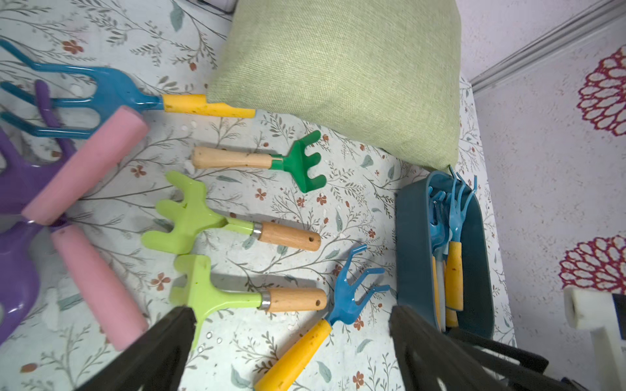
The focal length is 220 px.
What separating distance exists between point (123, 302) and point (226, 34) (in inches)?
12.22

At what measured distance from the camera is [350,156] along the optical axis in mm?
356

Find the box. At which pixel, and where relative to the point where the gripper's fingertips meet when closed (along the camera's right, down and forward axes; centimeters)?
(413, 243), offset (17.8, 2.1, 23.9)

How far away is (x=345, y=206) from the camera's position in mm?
329

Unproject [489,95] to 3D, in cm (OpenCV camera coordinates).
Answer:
(61.1, -29.3, 69.2)

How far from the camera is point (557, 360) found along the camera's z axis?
0.484 meters

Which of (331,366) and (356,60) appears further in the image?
(331,366)

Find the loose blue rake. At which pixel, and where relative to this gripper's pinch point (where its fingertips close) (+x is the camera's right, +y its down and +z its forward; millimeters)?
(325, 325), offset (33, 94, 161)

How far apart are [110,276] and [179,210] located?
0.071m

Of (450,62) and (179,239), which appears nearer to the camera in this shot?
(179,239)

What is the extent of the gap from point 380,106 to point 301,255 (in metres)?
0.197

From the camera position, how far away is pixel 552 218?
52.8 centimetres

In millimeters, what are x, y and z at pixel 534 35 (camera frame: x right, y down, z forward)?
(585, -365, 538)

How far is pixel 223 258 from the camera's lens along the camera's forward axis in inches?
9.33

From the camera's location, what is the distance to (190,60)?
0.862 feet

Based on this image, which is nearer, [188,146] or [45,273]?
[45,273]

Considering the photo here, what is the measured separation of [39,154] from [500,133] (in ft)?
3.145

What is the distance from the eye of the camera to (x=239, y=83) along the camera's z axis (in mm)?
209

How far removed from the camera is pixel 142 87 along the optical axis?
0.232 metres
